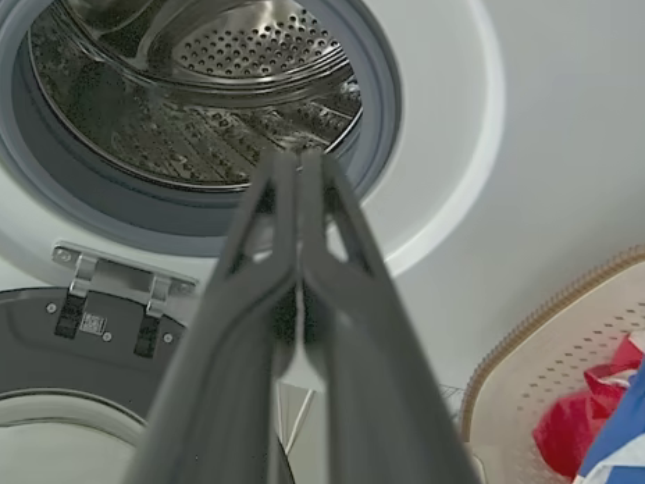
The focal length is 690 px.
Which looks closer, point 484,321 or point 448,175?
point 448,175

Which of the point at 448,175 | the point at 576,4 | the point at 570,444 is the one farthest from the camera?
the point at 570,444

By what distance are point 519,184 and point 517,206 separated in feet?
0.084

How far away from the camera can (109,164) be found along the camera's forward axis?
65.2cm

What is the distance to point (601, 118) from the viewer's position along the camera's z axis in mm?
521

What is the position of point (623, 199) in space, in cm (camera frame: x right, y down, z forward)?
(25.2, -3.7, 59.0)

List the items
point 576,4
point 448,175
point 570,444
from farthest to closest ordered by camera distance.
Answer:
point 570,444
point 448,175
point 576,4

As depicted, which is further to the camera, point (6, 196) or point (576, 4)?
point (6, 196)

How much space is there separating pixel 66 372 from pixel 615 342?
1.558 feet

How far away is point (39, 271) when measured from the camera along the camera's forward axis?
0.660m

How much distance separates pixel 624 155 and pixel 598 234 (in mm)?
94

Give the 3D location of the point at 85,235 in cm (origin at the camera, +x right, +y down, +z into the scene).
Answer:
(-22.3, -0.6, 64.1)

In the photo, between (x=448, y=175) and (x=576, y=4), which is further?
(x=448, y=175)

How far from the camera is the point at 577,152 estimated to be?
547 millimetres

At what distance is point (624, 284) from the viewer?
1.833 feet

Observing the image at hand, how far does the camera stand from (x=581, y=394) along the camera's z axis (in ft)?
2.191

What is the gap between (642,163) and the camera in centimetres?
56.0

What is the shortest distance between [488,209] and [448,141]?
76 millimetres

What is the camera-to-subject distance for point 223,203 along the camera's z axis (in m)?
0.691

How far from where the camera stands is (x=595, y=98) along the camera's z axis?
19.92 inches

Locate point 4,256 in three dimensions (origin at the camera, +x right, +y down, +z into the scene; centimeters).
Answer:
(-29.8, 1.3, 63.7)

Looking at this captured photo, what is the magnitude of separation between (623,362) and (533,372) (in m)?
0.082

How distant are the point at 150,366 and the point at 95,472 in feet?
0.318
